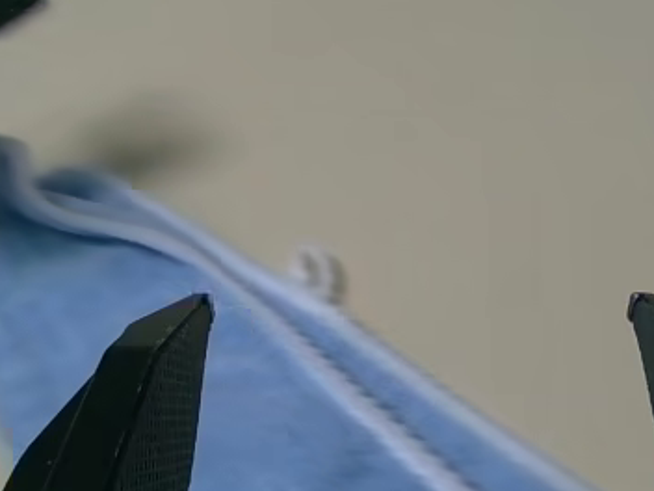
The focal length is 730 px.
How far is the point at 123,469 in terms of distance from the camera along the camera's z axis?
0.277 feet

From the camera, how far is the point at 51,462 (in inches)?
3.32

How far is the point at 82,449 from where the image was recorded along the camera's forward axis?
85 mm

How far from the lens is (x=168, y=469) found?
100mm

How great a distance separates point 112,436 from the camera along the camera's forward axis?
0.09 meters

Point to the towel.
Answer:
[313, 482]
